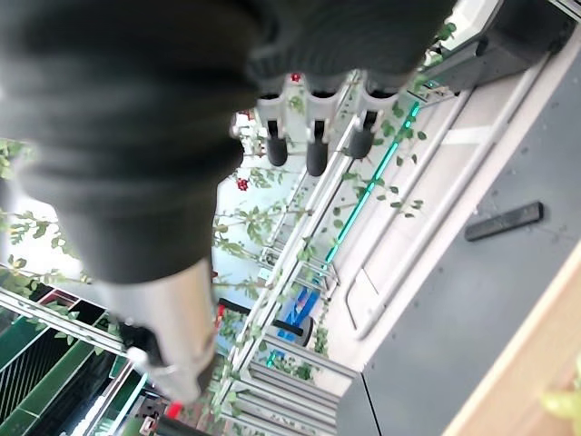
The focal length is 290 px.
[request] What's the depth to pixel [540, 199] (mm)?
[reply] 502 mm.
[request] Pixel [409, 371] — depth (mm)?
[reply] 644 mm.
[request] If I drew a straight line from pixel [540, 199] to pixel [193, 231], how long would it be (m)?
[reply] 0.646 m.
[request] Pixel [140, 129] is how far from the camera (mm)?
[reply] 47 mm.
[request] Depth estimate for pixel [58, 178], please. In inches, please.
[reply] 2.0 in.
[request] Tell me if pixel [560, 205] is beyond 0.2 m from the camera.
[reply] Yes.
